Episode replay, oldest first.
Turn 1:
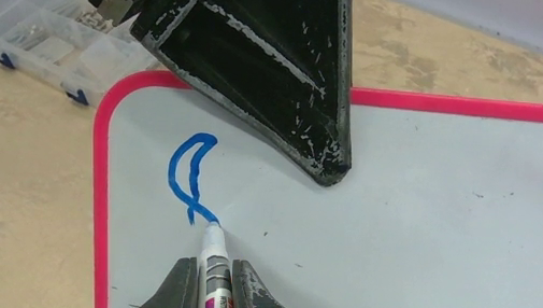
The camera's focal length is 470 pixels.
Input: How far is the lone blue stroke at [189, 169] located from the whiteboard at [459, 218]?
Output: ~9.8 centimeters
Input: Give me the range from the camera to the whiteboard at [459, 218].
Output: Close to 17.2 centimeters.
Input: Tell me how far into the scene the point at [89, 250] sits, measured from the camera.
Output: 37.4 centimeters or so.
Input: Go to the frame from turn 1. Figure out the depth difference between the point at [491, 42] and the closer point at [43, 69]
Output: Something like 7.5 centimeters.
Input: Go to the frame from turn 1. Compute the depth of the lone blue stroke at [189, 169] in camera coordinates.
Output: It's roughly 16.6 centimeters from the lens.
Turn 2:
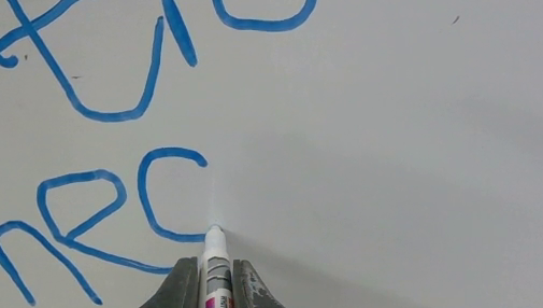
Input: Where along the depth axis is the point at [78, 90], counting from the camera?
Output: About 16.0 centimeters.
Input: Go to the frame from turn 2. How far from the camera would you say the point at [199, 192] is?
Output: 17.5 centimeters from the camera.
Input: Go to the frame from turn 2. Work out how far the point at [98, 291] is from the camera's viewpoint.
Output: Roughly 18.4 centimeters.
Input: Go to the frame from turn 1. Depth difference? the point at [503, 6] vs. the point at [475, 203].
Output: by 40.0 centimeters
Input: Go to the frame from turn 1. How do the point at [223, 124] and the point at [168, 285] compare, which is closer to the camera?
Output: The point at [168, 285] is nearer the lens.
